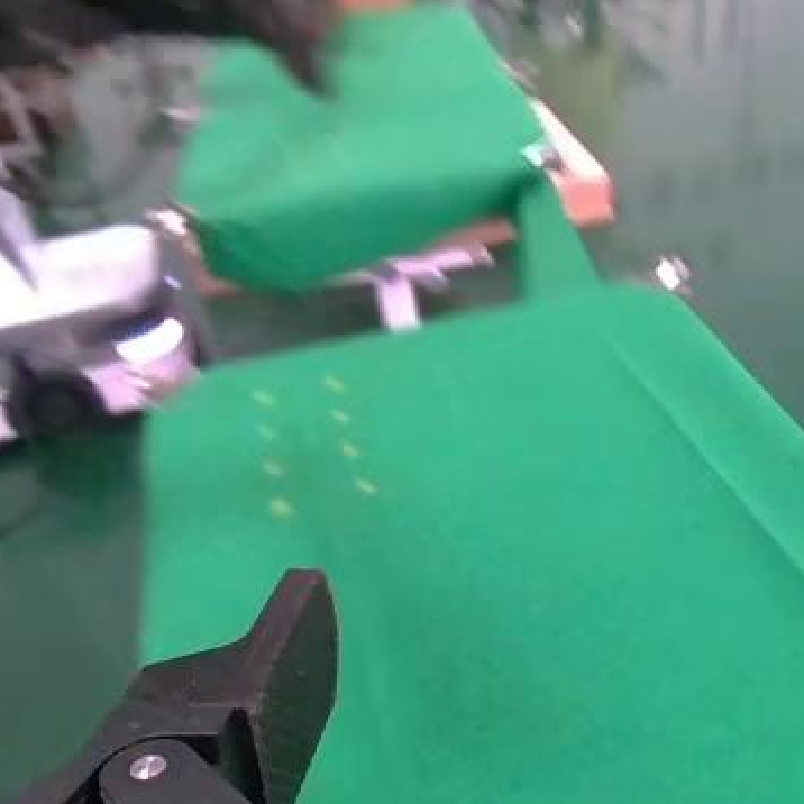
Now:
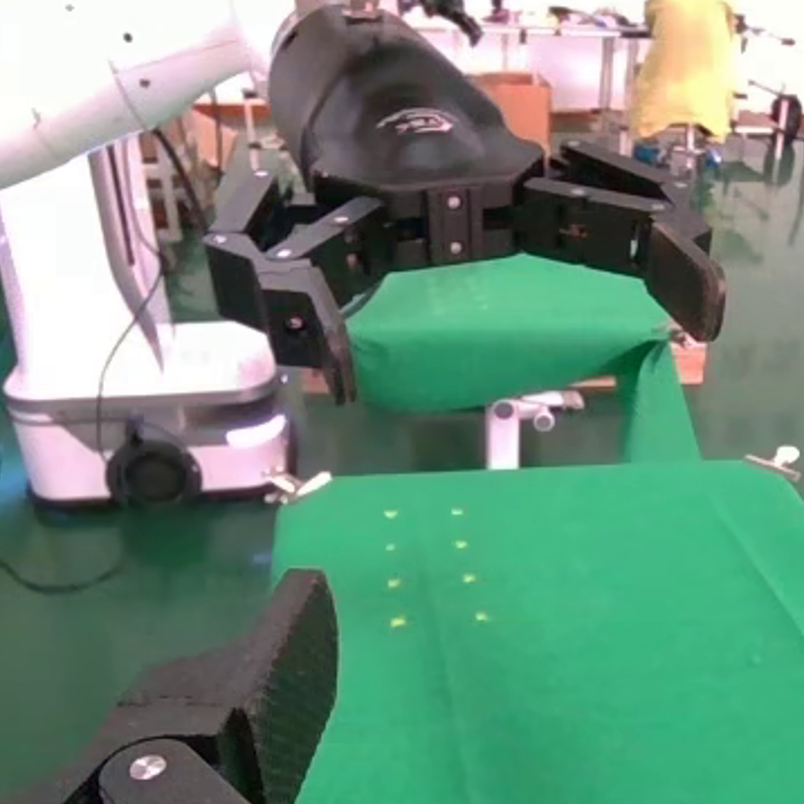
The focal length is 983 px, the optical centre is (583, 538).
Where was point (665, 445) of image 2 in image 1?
[560, 276]
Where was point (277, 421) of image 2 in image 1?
[169, 326]
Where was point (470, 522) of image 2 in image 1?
[351, 395]
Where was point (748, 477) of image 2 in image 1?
[640, 299]
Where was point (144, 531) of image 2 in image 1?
[61, 464]
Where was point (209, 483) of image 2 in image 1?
[115, 404]
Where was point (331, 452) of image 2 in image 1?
[239, 352]
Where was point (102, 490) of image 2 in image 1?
[4, 430]
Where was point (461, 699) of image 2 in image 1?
[354, 578]
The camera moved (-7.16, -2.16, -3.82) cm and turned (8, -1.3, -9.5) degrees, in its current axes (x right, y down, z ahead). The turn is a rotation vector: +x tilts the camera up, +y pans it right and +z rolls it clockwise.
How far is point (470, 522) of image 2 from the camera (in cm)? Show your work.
In image 1: (351, 395)
Lens distortion: small
With the camera's turn undone = (351, 395) rotated by (-8, 1.3, 9.5) degrees = (392, 499)
Disparity in x = 392 - 470 = -78 px
Pixels from centre = 392 - 583 = -191 px
Depth = (focal length * move right - pixels from centre * move ahead) / disparity = (983 * (-7.16) - (-191) * (-3.82)) / (-78) = (-7038.28 - 729.62) / (-78) = -7767.9 / (-78) = 99.6 cm
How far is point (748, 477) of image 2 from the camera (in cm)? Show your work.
In image 1: (640, 299)
Lens distortion: small
With the camera's turn undone = (640, 299) rotated by (-8, 1.3, 9.5) degrees = (687, 454)
Disparity in x = 687 - 748 = -61 px
Pixels from centre = 687 - 583 = 104 px
Depth = (focal length * move right - pixels from centre * move ahead) / disparity = (983 * (-7.16) - 104 * (-3.82)) / (-61) = (-7038.28 - (-397.28)) / (-61) = -6641 / (-61) = 108.9 cm
